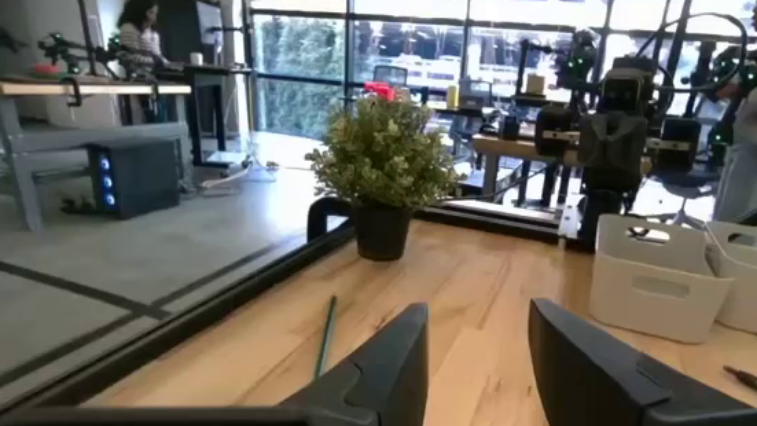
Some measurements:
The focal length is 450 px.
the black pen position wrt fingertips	29.0cm right; 21.2cm down; 25.2cm forward
